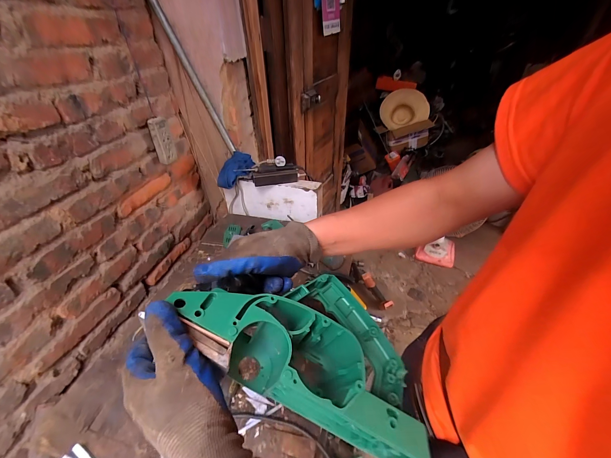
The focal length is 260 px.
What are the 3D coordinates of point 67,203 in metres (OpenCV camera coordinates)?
(-0.554, -0.060, 0.600)

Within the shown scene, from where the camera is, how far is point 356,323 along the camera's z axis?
0.345 m

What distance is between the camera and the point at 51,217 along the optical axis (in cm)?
57.2

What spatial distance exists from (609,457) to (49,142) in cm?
90.7

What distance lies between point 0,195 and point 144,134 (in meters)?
0.373

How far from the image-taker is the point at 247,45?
3.035 feet

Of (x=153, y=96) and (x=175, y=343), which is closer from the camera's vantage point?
(x=175, y=343)

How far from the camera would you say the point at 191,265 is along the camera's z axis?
0.748 meters

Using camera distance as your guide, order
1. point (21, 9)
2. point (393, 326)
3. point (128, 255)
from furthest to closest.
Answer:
point (393, 326) → point (128, 255) → point (21, 9)

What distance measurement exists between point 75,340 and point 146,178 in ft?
1.561

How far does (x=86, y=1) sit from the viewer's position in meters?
0.608

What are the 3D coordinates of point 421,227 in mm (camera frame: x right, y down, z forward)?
(161, -2, 358)

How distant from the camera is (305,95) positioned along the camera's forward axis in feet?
3.503

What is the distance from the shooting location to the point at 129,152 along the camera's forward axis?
742 millimetres

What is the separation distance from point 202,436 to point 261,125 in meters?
1.100

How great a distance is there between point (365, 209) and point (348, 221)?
0.032 m

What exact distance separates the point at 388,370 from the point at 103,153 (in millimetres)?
807

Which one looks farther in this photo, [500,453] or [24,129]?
[24,129]

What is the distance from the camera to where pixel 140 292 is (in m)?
0.831

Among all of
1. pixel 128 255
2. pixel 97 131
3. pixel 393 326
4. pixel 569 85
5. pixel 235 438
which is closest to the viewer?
pixel 235 438

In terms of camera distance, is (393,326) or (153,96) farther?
(393,326)

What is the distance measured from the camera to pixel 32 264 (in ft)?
1.798

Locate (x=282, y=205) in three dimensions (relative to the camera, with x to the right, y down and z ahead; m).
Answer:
(-0.080, -0.082, 0.893)
